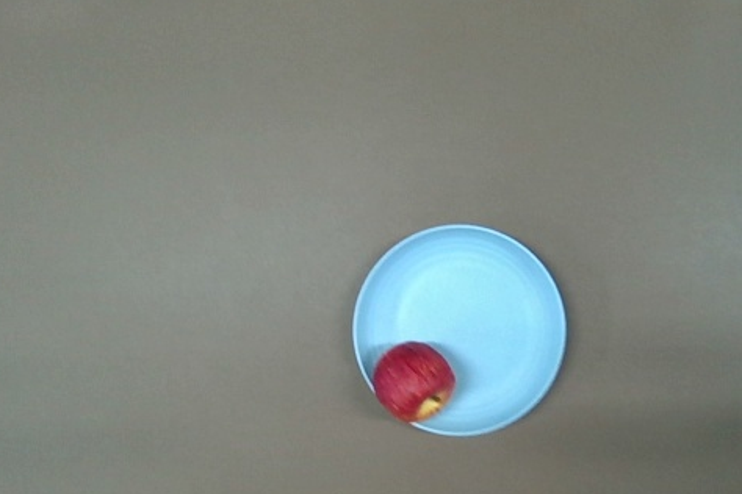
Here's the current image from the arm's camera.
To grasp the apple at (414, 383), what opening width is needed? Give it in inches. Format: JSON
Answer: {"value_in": 2.6}
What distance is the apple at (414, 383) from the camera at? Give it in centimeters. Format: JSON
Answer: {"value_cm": 53.4}
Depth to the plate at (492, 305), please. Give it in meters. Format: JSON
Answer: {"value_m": 0.587}
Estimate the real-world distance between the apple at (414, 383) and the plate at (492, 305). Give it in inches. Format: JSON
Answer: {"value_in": 4.6}
